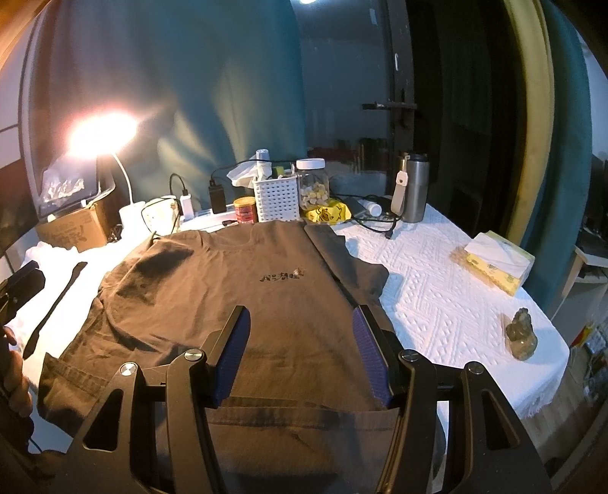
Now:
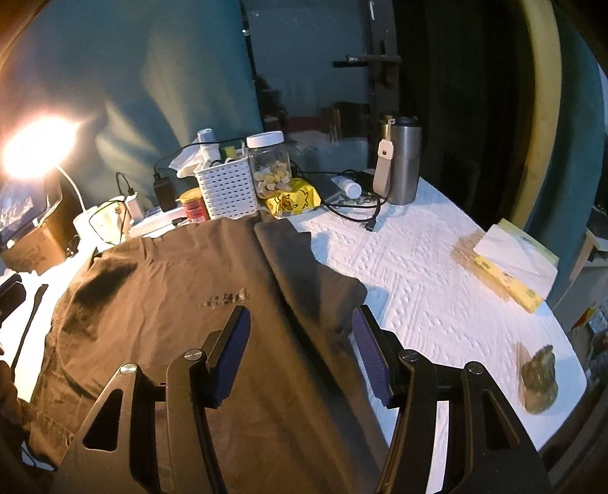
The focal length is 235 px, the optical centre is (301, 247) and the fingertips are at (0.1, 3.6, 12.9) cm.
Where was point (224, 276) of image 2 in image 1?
[280, 261]
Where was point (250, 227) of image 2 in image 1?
[301, 227]
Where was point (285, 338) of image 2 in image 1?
[335, 299]
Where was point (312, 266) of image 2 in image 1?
[349, 257]
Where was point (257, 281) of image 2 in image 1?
[310, 263]
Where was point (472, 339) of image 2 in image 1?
[465, 307]
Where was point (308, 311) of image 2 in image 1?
[350, 281]
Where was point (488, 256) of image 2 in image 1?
[476, 253]
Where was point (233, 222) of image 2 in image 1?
[286, 223]
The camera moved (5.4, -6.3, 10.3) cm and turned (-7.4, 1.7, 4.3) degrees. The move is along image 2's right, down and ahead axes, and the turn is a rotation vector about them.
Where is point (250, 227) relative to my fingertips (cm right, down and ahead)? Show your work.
Same point in image 1: (301, 227)
Lens distortion: small
Without the rotation = (301, 227) rotated by (7.4, -1.7, -4.3) degrees = (291, 196)
Parallax in x = 291 - 250 = 41 px
Pixels from centre = 291 - 301 = -10 px
Depth = (focal length · move right - pixels from centre · move ahead) / parallax = (235 · 5.4 - (-10) · 10.3) / 41 = (1269 - (-103)) / 41 = 1372 / 41 = 33.5 cm
Right of the camera = (x - centre x) · depth / focal length = (250 - 301) · 33.5 / 235 = -7.3 cm
Down from the camera = (y - centre y) · depth / focal length = (227 - 247) · 33.5 / 235 = -2.9 cm
From the fingertips = (right, down, depth) - fingertips = (-7.3, -2.9, 33.5) - (0.1, 3.6, 12.9) = (-7.4, -6.5, 20.6) cm
Between the fingers? no
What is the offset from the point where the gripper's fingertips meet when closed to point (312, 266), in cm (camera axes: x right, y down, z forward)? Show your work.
Same point in image 1: (349, 257)
Lens distortion: small
Without the rotation = (349, 257) rotated by (7.4, -1.7, -4.3) degrees = (341, 223)
Parallax in y = 223 - 266 = -43 px
Pixels from centre = 223 - 247 = -24 px
Depth = (focal length · move down - pixels from centre · move ahead) / parallax = (235 · (-6.3) - (-24) · 10.3) / (-43) = (-1480.5 - (-247.2)) / (-43) = -1233.3 / (-43) = 28.7 cm
Right of the camera = (x - centre x) · depth / focal length = (312 - 301) · 28.7 / 235 = 1.3 cm
Down from the camera = (y - centre y) · depth / focal length = (266 - 247) · 28.7 / 235 = 2.3 cm
From the fingertips = (right, down, depth) - fingertips = (1.3, 2.3, 28.7) - (0.1, 3.6, 12.9) = (1.2, -1.3, 15.8) cm
Between the fingers? no
